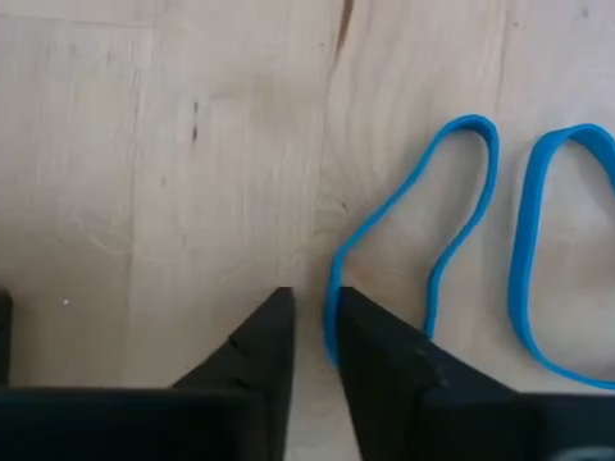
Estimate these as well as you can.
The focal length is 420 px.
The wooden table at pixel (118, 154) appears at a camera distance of 4.0 inches.
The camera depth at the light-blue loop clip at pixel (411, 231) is 4.3 inches.
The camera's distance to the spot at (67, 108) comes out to 4.0 inches.
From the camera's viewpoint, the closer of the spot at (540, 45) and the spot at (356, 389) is the spot at (356, 389).
